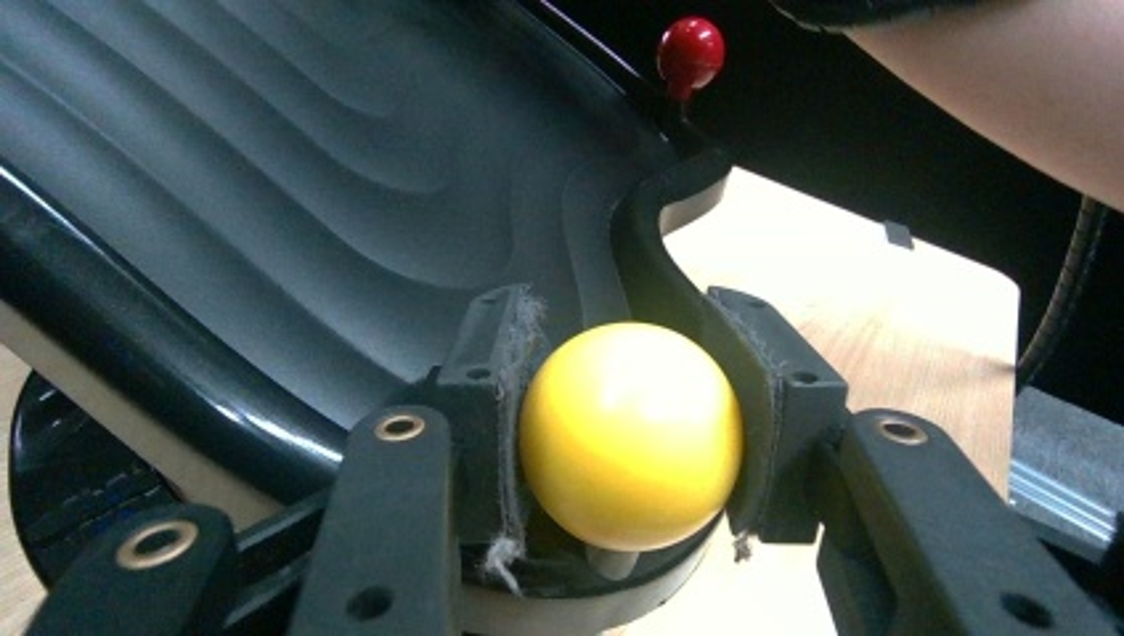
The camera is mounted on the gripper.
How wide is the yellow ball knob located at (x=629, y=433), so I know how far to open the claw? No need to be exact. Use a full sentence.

A grasp on the yellow ball knob located at (x=629, y=433) requires a jaw opening of about 3 cm.

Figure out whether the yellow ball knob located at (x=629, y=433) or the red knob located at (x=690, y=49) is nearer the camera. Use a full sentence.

Of the yellow ball knob located at (x=629, y=433) and the red knob located at (x=690, y=49), the one nearer the lens is the yellow ball knob.

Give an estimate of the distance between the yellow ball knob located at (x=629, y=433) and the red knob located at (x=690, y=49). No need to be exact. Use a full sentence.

distance from the yellow ball knob located at (x=629, y=433) to the red knob located at (x=690, y=49) is roughly 26 cm

